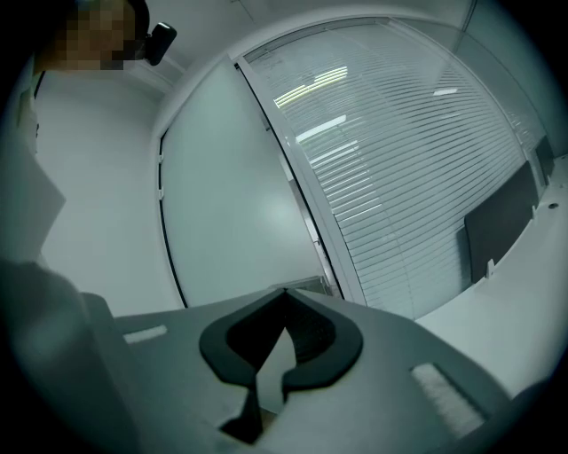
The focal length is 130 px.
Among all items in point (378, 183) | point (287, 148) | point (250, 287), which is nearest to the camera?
point (378, 183)

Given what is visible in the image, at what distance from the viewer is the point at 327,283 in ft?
1.284

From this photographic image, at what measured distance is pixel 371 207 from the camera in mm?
347

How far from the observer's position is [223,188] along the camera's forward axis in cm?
51.8

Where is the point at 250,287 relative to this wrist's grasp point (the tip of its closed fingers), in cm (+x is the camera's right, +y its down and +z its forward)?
(-12.7, 18.9, 36.7)

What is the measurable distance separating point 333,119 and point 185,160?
788mm

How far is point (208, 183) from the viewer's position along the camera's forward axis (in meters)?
0.550

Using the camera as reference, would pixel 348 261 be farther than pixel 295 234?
No

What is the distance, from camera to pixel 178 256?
24.83 inches

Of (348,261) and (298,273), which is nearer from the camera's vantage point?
(348,261)

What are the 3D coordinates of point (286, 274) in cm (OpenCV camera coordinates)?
(0.1, 16.8, 43.1)

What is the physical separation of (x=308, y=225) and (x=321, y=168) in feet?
0.598

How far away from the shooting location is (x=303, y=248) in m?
0.416

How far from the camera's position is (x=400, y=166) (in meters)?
0.312

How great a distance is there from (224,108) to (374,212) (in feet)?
2.744

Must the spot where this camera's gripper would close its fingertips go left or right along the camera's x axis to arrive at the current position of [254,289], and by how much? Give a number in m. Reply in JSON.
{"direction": "left", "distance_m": 0.112}

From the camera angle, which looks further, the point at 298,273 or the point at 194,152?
the point at 194,152

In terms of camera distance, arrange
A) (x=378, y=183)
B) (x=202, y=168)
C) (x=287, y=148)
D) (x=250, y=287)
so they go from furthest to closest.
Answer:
1. (x=202, y=168)
2. (x=250, y=287)
3. (x=287, y=148)
4. (x=378, y=183)

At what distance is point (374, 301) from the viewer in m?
0.336

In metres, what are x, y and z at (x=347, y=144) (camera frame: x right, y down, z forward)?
(0.193, -0.252, 0.362)

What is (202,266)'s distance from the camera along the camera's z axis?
0.560 metres

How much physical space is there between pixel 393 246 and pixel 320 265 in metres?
0.226

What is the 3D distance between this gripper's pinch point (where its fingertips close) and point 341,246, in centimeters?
29.6

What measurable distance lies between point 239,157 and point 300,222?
14.25 inches

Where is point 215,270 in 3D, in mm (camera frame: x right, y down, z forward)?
(-311, 202, 533)

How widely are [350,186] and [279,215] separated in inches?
9.39

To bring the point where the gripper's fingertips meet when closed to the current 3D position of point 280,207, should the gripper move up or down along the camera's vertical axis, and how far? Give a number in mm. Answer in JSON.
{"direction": "up", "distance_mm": 110}
